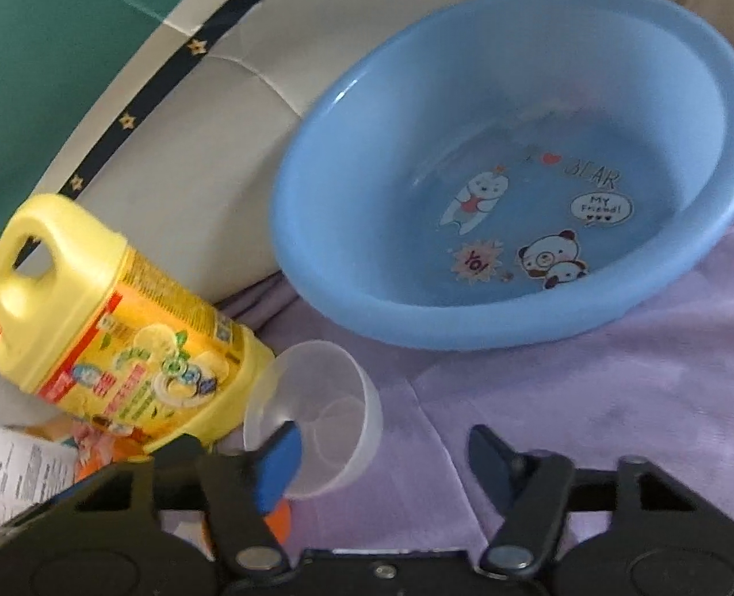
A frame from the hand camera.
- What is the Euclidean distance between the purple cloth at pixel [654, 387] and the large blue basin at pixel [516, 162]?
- It comes to 7.4 inches.
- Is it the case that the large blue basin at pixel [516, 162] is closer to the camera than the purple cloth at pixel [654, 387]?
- Nope
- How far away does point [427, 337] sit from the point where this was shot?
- It's roughly 5.8 inches from the lens.
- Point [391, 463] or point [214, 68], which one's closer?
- The nearer one is point [391, 463].
